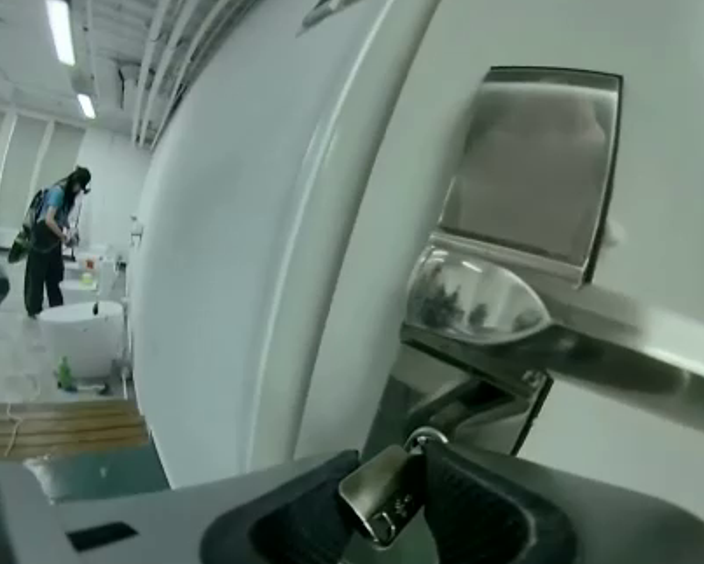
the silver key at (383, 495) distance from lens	8.0cm
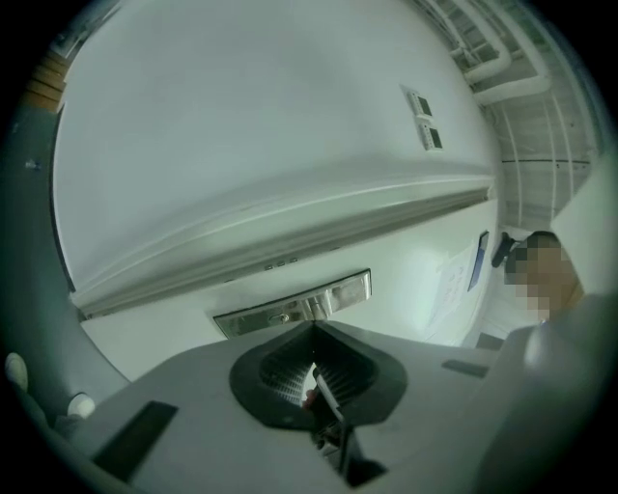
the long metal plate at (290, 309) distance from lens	28.9cm
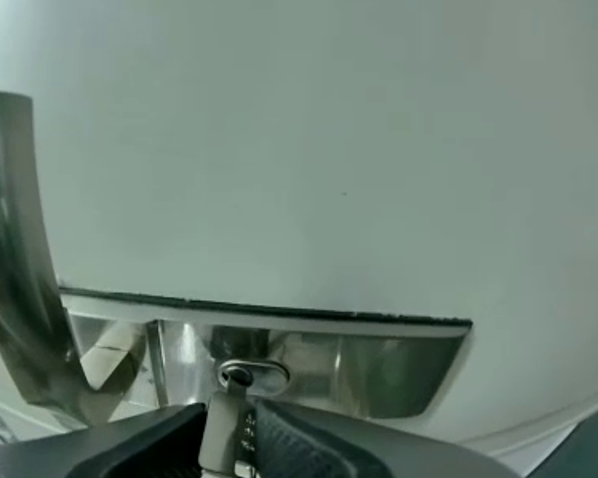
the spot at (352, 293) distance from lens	13.4cm
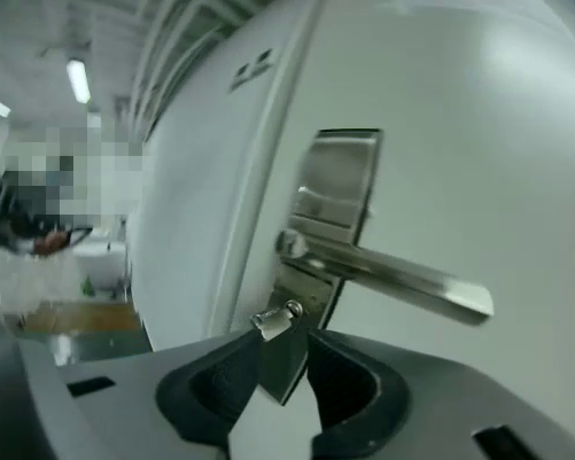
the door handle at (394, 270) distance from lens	14.5cm
